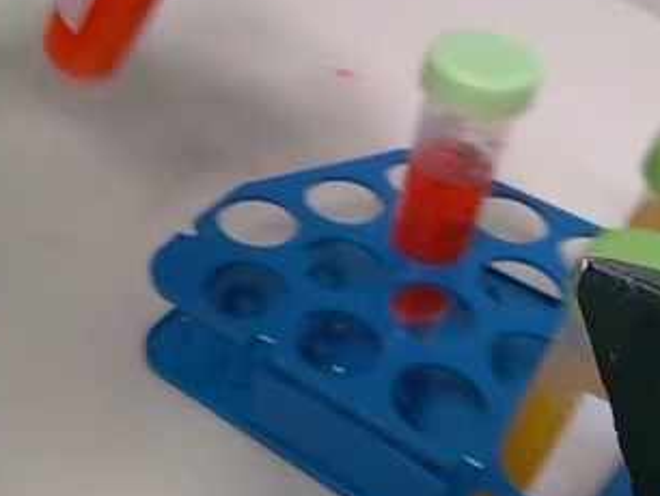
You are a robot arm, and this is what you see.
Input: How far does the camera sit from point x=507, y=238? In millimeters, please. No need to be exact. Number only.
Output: 344
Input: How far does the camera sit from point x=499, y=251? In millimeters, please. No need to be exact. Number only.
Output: 310
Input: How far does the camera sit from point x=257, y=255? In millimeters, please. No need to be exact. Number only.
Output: 288
